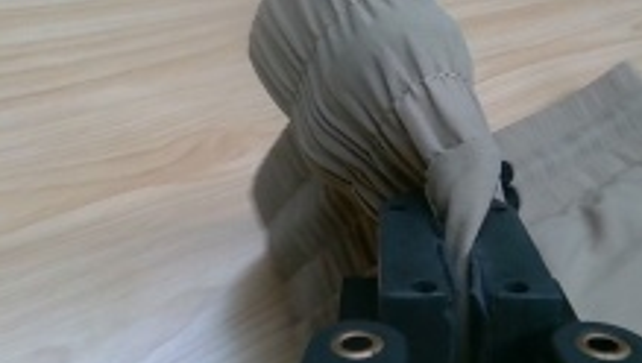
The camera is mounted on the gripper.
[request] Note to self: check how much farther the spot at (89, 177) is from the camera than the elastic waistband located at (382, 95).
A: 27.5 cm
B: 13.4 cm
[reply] B: 13.4 cm
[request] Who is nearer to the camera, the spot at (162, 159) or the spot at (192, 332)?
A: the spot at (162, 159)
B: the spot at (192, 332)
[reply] B: the spot at (192, 332)
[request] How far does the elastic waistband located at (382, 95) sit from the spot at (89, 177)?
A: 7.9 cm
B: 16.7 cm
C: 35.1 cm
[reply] B: 16.7 cm
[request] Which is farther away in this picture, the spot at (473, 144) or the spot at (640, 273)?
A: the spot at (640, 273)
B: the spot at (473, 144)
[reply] A: the spot at (640, 273)
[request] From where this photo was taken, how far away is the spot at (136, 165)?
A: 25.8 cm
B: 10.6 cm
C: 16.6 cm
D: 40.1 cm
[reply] A: 25.8 cm
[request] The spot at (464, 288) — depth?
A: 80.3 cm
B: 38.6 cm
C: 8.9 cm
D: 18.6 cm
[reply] C: 8.9 cm
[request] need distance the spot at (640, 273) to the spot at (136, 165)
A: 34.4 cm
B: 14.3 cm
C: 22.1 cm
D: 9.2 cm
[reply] C: 22.1 cm
